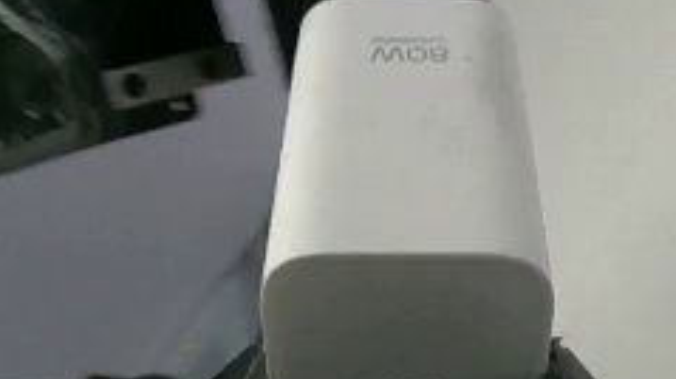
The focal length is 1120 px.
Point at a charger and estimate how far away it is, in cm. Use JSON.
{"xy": [405, 264], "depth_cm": 11.8}
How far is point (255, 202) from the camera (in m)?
0.827
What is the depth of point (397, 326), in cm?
12.3
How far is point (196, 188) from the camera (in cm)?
80.6
